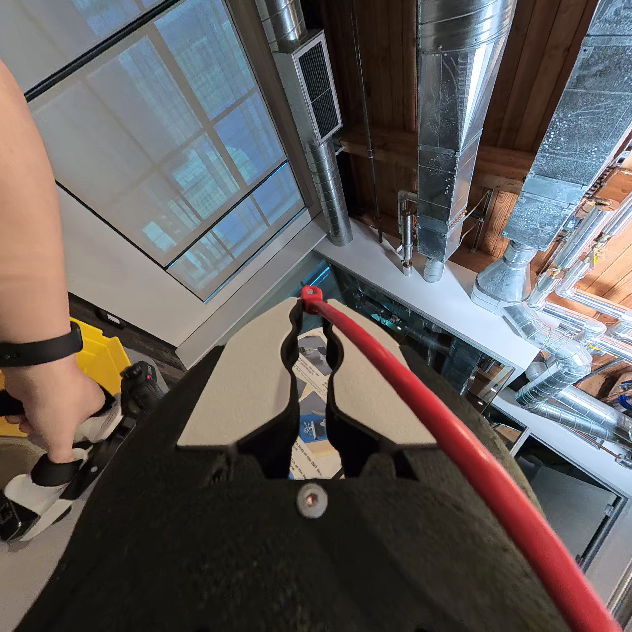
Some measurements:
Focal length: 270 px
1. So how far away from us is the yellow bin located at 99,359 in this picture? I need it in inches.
approx. 22.0 in
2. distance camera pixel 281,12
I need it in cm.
approx. 188.1 cm
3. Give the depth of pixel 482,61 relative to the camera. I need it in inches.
approx. 52.8 in
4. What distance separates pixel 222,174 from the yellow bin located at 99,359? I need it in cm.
approx. 299.4 cm
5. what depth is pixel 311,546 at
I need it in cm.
approx. 4.4 cm
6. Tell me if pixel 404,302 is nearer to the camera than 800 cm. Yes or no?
yes
